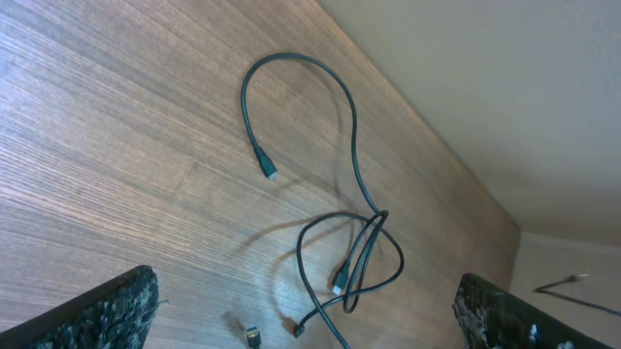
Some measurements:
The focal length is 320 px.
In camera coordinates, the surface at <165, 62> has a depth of 32.4 centimetres.
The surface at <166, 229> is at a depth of 32.8 centimetres.
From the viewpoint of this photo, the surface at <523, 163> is 62.5 centimetres away.
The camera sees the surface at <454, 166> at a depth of 68.7 centimetres.
